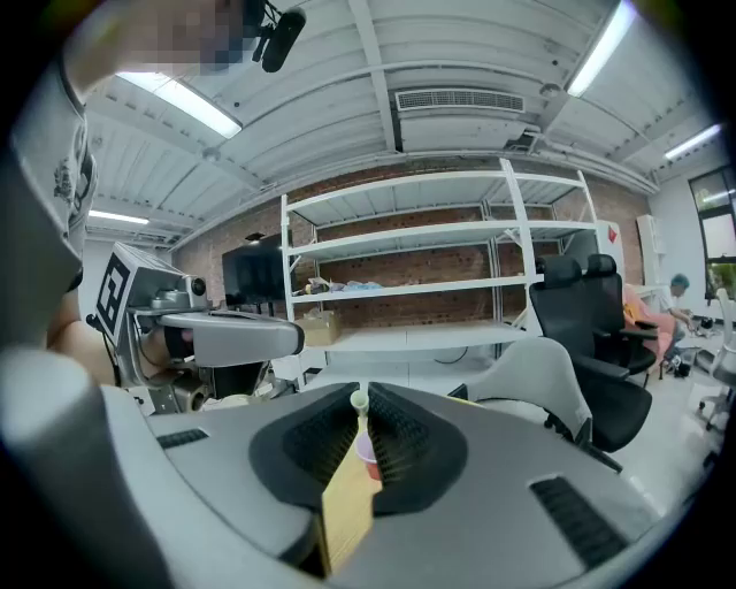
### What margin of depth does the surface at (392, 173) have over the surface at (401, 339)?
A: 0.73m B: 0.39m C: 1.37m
B

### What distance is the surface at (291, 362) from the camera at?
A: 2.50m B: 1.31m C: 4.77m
B

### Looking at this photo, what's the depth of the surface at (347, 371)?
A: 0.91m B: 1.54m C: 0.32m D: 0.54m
B

